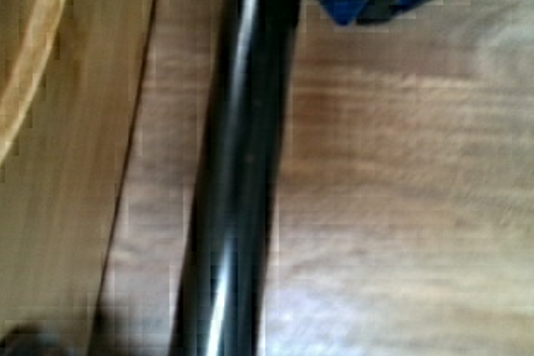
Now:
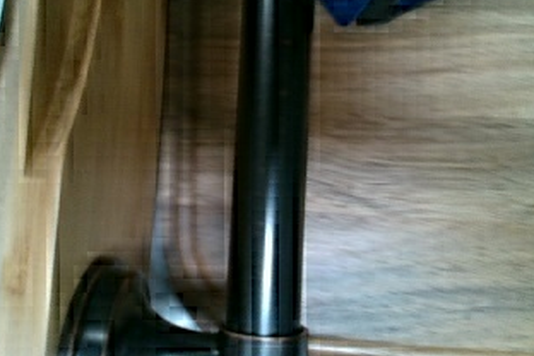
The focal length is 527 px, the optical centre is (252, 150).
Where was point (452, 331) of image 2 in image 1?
out of view
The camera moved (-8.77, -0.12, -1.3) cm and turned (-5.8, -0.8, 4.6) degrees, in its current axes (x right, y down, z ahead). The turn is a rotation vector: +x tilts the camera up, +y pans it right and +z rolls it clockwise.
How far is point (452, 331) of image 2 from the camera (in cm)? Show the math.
Same point in image 1: out of view, so can't triangulate
Depth ≈ 20.7 cm
